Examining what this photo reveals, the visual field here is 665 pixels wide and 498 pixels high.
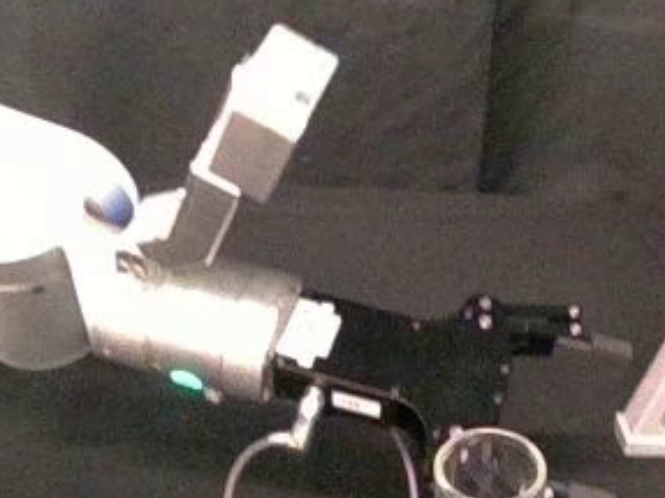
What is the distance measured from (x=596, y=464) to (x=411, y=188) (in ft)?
1.242

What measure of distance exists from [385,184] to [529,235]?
145 mm

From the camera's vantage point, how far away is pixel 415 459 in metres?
0.397

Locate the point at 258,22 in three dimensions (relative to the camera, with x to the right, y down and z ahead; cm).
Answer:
(-5.9, -18.5, 75.8)

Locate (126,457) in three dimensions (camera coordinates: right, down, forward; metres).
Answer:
(-0.109, 0.111, 0.493)

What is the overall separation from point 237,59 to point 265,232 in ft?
0.493

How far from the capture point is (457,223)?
2.529 feet

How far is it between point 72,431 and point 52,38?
39.0cm

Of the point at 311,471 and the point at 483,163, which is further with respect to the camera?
the point at 483,163

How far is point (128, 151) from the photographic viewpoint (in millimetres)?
824

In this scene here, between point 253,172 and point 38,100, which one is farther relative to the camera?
point 38,100

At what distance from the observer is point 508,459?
5.49 inches

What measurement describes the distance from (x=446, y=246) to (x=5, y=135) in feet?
1.290

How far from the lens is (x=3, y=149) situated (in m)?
0.418

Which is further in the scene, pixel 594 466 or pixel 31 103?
pixel 31 103

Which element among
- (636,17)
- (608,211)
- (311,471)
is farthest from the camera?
(608,211)

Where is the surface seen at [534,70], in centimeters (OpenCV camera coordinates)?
(17.7, -15.6, 79.0)

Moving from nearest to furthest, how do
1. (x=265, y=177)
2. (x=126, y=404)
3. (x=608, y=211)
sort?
(x=265, y=177) → (x=126, y=404) → (x=608, y=211)

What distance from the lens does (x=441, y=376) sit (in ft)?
1.239

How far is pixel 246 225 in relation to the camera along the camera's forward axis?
0.757 meters

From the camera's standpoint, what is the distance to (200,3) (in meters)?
0.753

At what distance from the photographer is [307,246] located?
0.728 metres

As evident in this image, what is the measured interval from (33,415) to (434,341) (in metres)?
0.254
